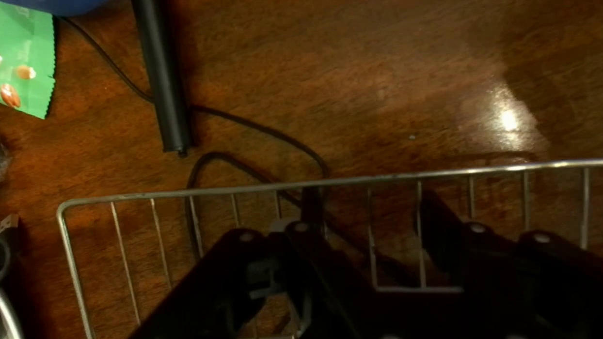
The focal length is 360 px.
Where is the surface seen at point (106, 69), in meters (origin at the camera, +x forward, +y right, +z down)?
(0.221, -0.121, -0.062)

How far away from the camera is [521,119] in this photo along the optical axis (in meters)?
0.186

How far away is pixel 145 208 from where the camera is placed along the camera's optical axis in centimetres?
22.9

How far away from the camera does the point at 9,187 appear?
0.243 metres

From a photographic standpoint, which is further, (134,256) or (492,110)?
(134,256)

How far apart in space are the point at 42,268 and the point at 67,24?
164mm

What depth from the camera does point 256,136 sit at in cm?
21.2

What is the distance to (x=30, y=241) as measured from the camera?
0.245m

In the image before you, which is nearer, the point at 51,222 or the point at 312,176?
the point at 312,176

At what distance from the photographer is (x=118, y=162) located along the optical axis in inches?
8.98

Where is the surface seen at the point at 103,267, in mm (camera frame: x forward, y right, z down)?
(238, -133, 66)

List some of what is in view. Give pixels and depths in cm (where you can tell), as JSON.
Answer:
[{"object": "black cable", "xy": [269, 131]}, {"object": "rack", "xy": [347, 181], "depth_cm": 20.4}]

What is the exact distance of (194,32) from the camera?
0.687 feet

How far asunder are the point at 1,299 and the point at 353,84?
0.819 ft

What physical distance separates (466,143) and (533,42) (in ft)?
0.193

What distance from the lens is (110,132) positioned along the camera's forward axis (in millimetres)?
226

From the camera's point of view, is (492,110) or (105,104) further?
(105,104)
